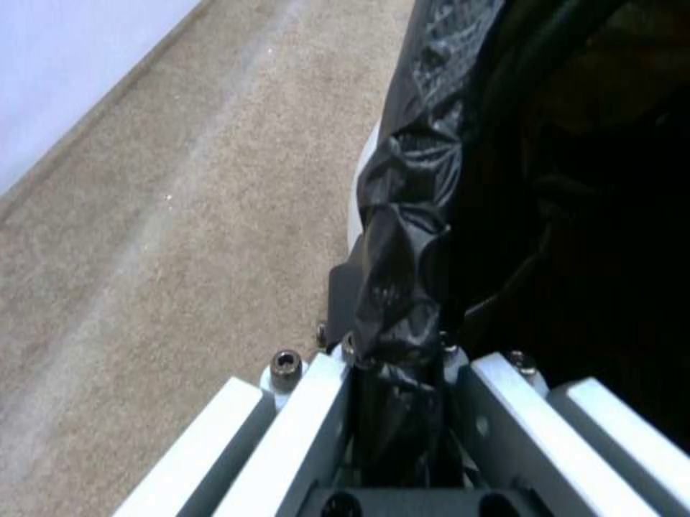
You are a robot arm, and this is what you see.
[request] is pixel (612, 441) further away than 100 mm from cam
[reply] no
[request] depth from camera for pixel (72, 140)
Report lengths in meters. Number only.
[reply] 0.458
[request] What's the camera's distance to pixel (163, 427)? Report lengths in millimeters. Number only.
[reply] 289
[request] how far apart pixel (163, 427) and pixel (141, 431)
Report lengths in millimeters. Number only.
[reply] 17
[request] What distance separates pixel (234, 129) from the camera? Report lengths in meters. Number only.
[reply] 0.501
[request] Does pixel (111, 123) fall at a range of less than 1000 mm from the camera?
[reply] yes
